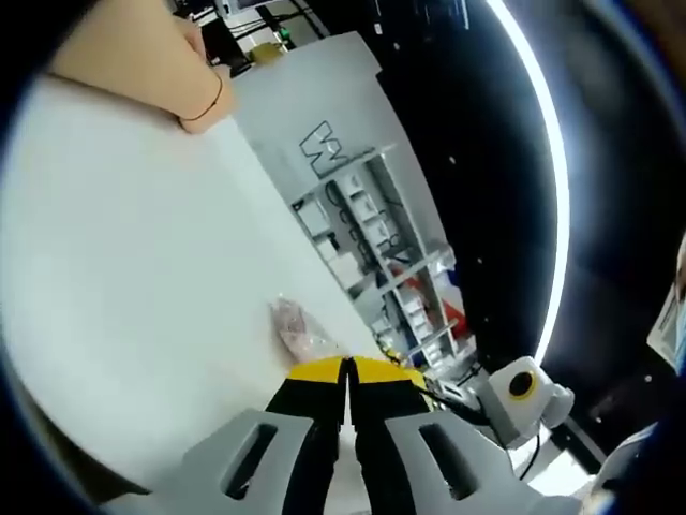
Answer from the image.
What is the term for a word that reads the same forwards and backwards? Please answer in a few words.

A palindrome.

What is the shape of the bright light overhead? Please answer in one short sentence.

It is a long, thin, curved strip.

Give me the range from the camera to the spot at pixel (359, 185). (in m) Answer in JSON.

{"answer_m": 2.46}

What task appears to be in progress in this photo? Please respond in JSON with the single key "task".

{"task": "A gripper appears to be reaching towards a small, crinkled, translucent item on a white surface."}

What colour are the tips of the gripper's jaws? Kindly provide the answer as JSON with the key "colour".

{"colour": "yellow"}

